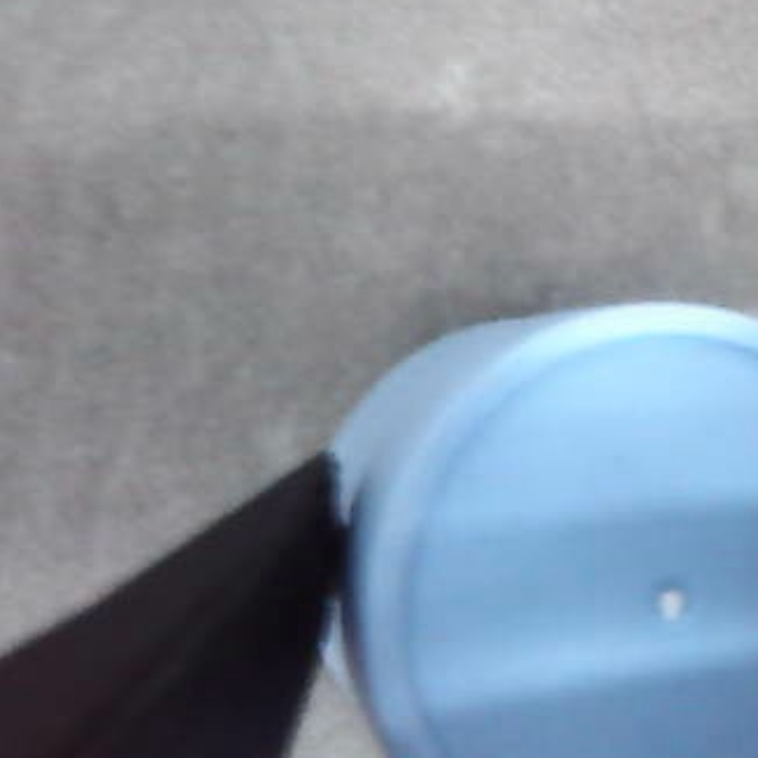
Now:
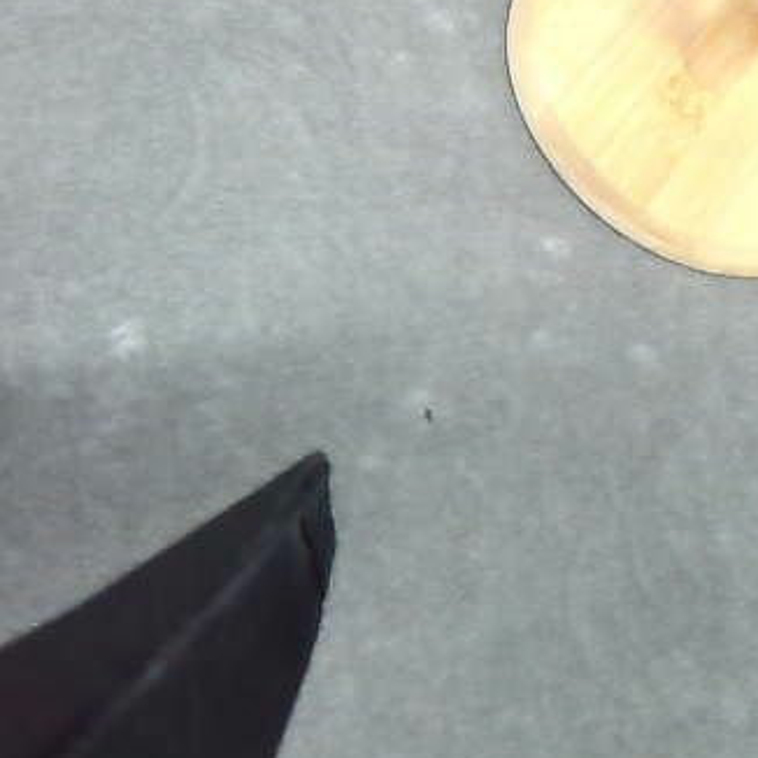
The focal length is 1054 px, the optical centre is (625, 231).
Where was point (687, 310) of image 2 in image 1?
out of view
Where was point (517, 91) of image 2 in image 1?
out of view
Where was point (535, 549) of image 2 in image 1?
out of view
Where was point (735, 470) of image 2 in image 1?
out of view
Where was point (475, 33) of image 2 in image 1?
out of view
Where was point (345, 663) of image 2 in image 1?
out of view
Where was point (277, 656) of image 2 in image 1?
on the gripper
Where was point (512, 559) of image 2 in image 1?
out of view
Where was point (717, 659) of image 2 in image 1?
out of view
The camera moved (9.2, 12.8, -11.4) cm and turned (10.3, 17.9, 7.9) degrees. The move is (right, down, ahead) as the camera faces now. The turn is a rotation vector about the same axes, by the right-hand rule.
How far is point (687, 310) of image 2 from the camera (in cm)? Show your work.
Same point in image 1: out of view, so can't triangulate
Depth ~ 34.8 cm
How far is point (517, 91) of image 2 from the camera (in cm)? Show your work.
Same point in image 1: out of view, so can't triangulate
Depth ~ 35.6 cm
